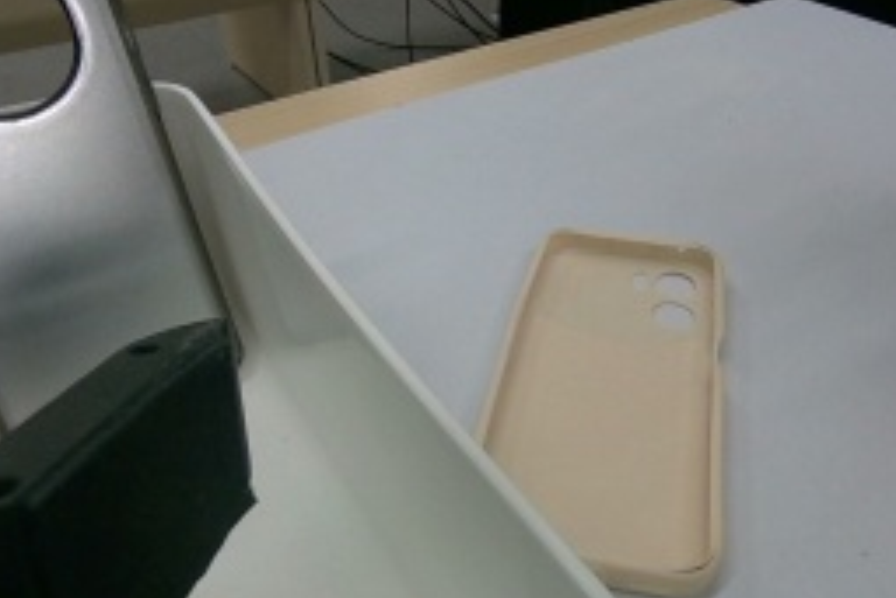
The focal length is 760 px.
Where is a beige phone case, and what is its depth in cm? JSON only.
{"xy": [600, 431], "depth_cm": 27.4}
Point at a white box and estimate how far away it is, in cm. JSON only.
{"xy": [393, 596], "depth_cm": 21.8}
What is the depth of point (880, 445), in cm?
27.4
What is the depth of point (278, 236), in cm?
20.3
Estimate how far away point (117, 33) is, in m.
0.246
